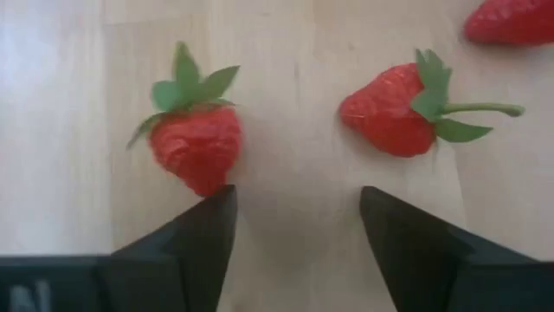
1. If a level laser beam moves upward across the image from its bottom, which of the red strawberry at 514,22 or the green leaf cap at 429,104 does it cross first?
the green leaf cap
2. If you crop this photo from the top edge downward, is the red strawberry at 514,22 the last of the two to be cut away, compared with the green leaf cap at 429,104?
no
3. If the green leaf cap at 429,104 should be pushed toward the red strawberry at 514,22, do the fingers go on its left or right side in the camera image?
left
4. If you cut the photo vertically between the red strawberry at 514,22 and the green leaf cap at 429,104, would the green leaf cap at 429,104 be on the left-hand piece?
yes
